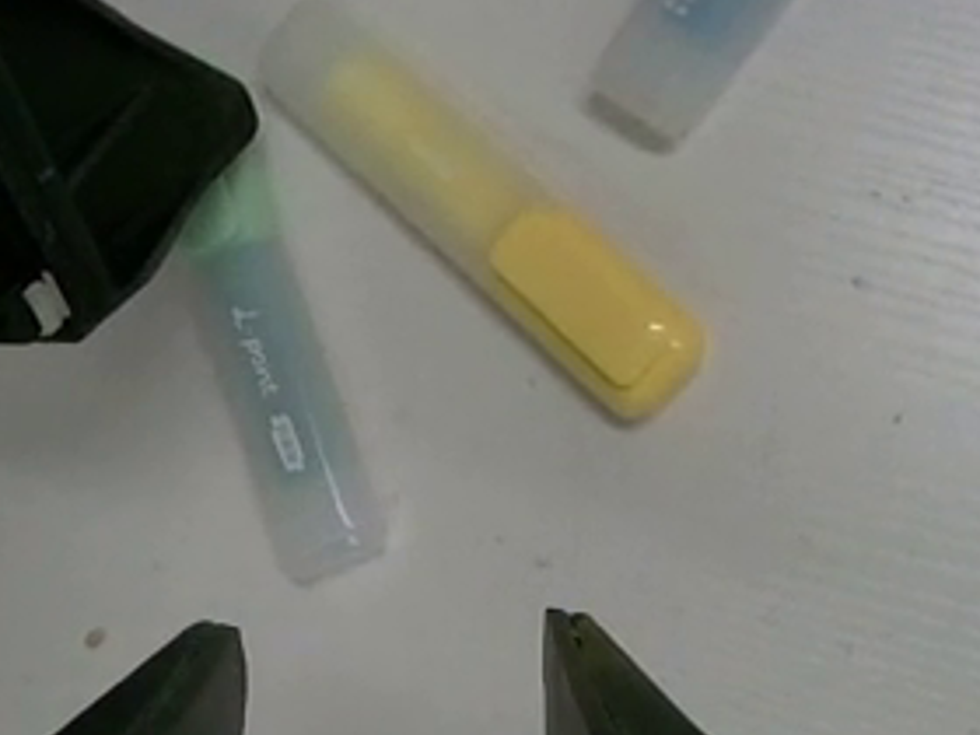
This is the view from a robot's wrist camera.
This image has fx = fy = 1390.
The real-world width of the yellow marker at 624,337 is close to 0.9 inches.
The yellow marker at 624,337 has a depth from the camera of 10.7 inches.
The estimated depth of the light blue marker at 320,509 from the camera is 12.0 inches.
